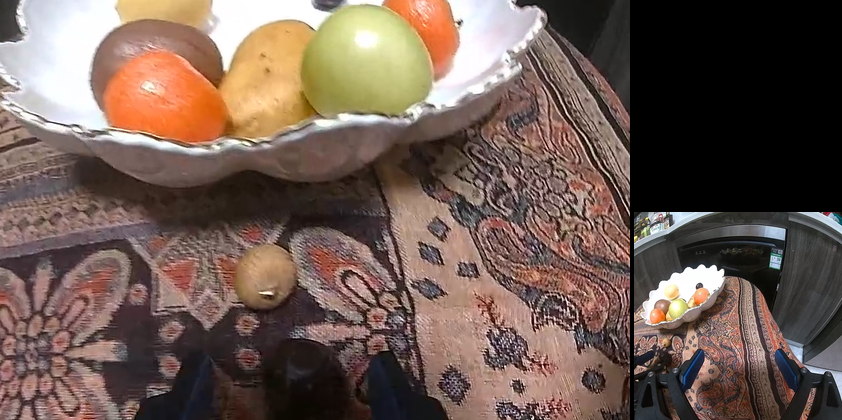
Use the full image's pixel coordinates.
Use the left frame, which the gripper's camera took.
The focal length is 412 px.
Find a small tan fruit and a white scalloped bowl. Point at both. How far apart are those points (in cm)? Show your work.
Small tan fruit: pixel (265, 278), depth ≈ 13.6 cm
White scalloped bowl: pixel (188, 163), depth ≈ 11.8 cm
Offset in the image plane ≈ 4.2 cm
Depth offset = 13.6 - 11.8 = 1.8 cm
Distance = √(offset in the image plane² + depth offset²) = √(4.2² + 1.8²) = 4.6 cm
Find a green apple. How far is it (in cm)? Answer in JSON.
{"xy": [365, 63], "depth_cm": 12.1}
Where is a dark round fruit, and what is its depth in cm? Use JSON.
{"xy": [305, 390], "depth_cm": 11.6}
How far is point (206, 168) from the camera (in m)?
0.124
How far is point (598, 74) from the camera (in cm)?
22.1
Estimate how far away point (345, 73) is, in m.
0.124
